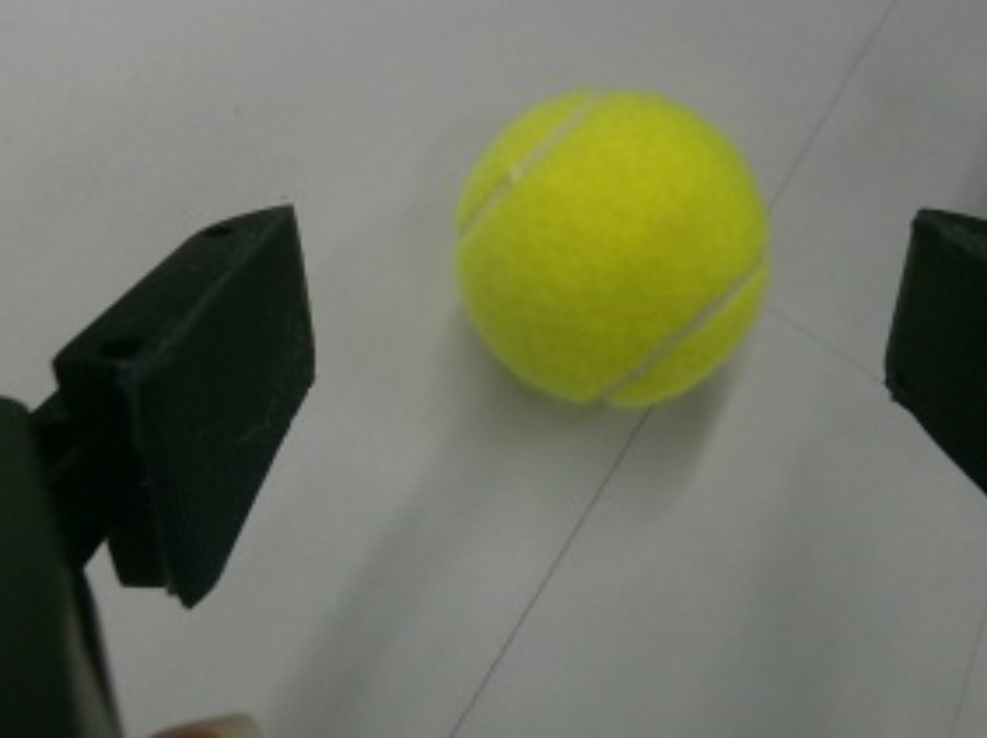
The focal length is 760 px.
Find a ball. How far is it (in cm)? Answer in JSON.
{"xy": [610, 243], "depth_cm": 13.5}
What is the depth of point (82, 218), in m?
0.181
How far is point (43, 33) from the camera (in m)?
0.203
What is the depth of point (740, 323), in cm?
15.2
